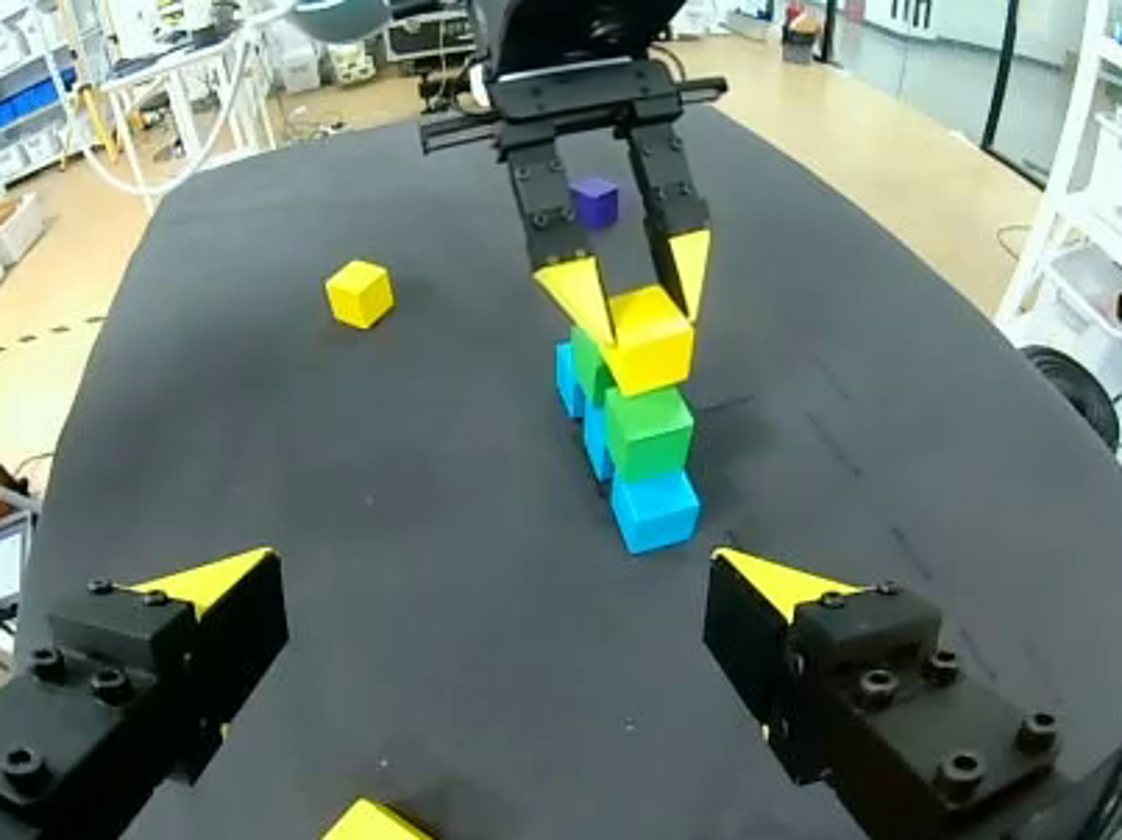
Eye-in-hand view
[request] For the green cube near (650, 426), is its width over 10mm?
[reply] yes
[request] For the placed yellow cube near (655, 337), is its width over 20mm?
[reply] yes
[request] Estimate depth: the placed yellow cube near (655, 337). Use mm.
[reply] 225mm
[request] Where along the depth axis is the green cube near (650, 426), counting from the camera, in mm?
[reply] 230mm
